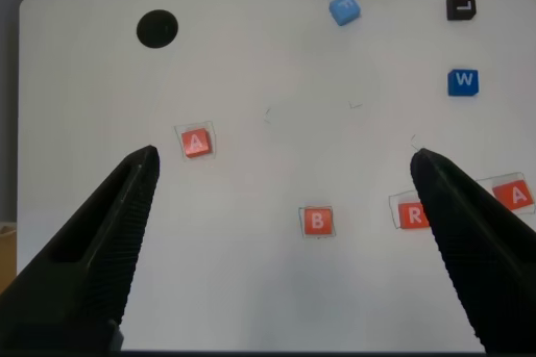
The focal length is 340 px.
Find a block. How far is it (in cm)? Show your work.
Pixel: (344, 9)
Endpoints: (332, 15), (356, 3)
Size in pixels = √((356 − 332)² + (15 − 3)²) = 27 px
True size ≈ 3.4 cm
Depth = focal length × true size / size in pixels = 340 × 3.4 / 27 = 42.8 cm
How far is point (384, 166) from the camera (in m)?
0.413
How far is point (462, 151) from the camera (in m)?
0.411
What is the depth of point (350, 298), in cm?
38.9
